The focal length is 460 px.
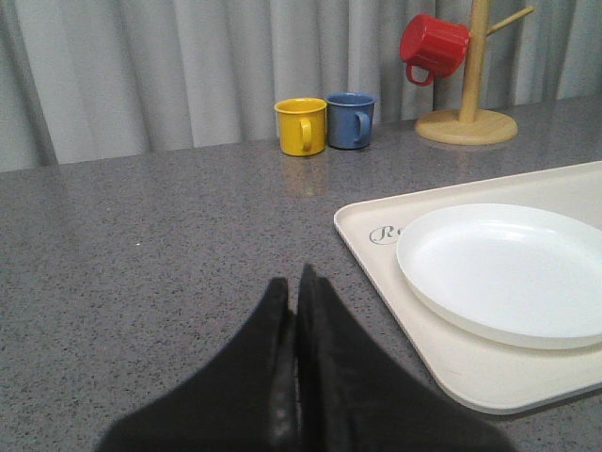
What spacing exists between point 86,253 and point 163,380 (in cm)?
20.5

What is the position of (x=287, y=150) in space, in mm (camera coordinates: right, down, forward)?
(-21, -80, 671)

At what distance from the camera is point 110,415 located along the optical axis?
0.941ft

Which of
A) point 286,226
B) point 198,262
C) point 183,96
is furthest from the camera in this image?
point 183,96

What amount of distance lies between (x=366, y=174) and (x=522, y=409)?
14.44 inches

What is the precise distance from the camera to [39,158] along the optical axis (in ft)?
2.277

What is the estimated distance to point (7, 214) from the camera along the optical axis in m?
0.550

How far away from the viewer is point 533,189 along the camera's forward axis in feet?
1.717

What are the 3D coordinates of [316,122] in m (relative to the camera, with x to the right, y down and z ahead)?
(0.020, -0.115, 0.645)

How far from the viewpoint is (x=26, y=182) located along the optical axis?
638mm

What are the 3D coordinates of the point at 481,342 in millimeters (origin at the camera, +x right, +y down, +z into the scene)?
(123, 94, 320)

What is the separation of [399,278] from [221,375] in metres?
0.334

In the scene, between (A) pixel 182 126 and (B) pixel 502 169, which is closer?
(B) pixel 502 169

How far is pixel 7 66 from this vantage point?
2.065 feet

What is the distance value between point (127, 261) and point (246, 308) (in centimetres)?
14.6

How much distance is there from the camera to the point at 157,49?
0.663 m

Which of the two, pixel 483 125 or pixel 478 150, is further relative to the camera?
pixel 483 125

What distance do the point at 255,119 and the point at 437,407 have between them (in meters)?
0.698

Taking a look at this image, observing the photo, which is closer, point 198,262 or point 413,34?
point 198,262

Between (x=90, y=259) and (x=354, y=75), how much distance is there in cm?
48.2

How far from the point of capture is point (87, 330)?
1.174ft

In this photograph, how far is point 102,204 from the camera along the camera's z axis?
0.560m

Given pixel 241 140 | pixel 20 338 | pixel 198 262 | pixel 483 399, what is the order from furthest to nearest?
1. pixel 241 140
2. pixel 198 262
3. pixel 20 338
4. pixel 483 399
